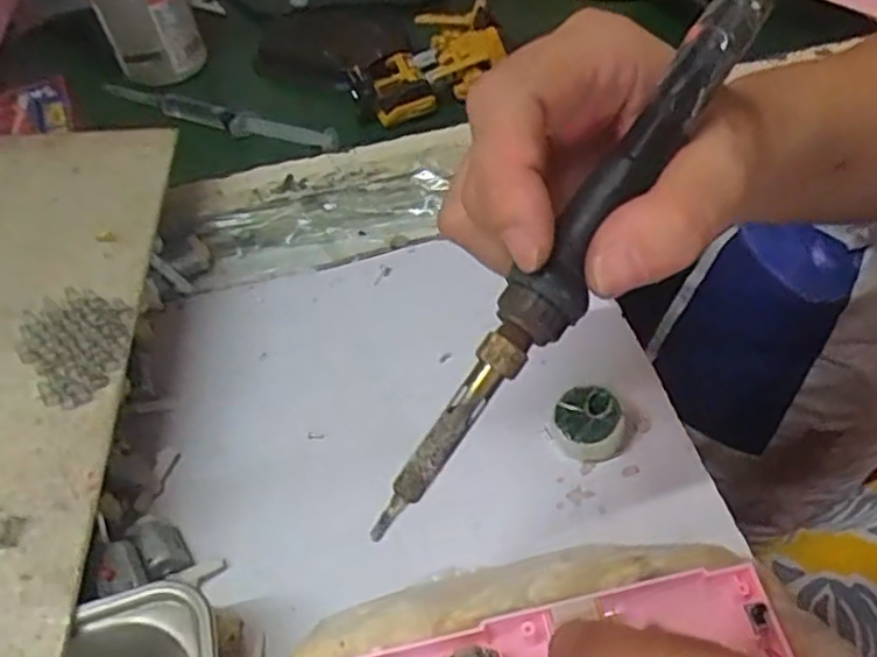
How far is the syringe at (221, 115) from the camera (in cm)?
49.1
